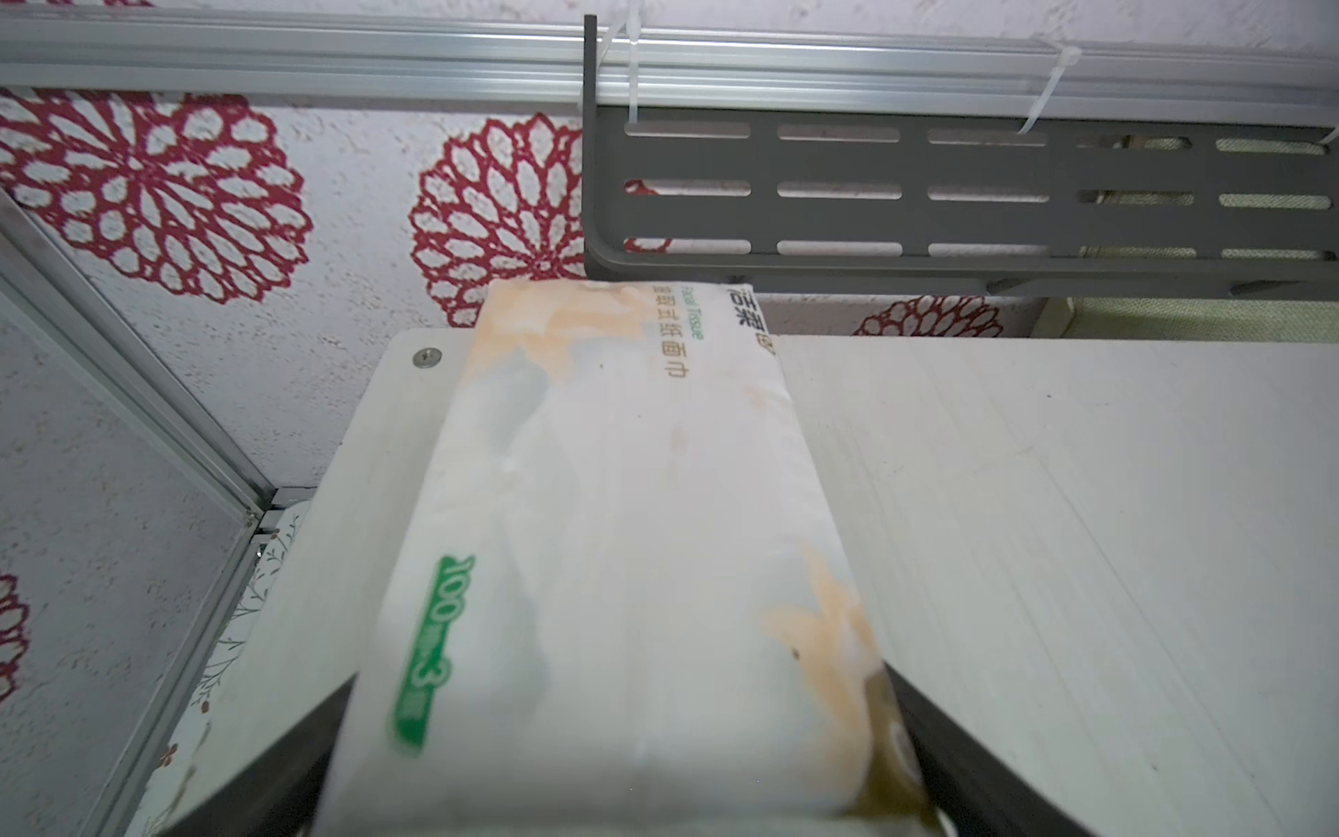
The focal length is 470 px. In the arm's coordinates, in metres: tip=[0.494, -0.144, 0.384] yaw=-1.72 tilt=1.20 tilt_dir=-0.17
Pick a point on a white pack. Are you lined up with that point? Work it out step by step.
White pack: at (616, 471)
Spot straight below the gripper: (636, 679)
Gap right in the image ≈ -0.005 m
Gap up in the image ≈ 0.029 m
Image right, in the arm's axes = (cos(yaw), sin(yaw)) = (cos(-1.72), sin(-1.72)) = (-0.149, -0.989)
Image up, in the arm's axes = (-sin(yaw), cos(yaw)) = (0.989, -0.149)
Move = gap right × image right + gap up × image up = -0.005 × (-0.149, -0.989) + 0.029 × (0.989, -0.149) = (0.029, 0.001) m
Target = tip + move = (0.494, -0.144) + (0.029, 0.001) = (0.523, -0.143) m
Distance to move = √(0.029² + 0.001²) = 0.029 m
Lined up (within 0.02 m)? 0.029 ≥ 0.02, so no
